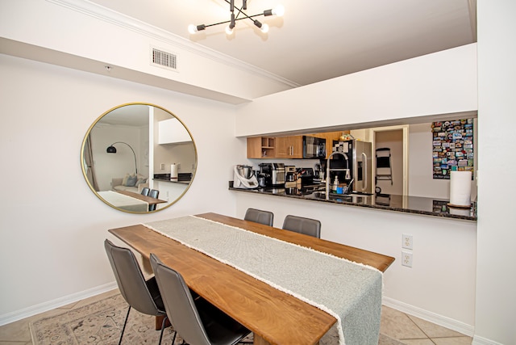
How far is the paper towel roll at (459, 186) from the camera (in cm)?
207.6
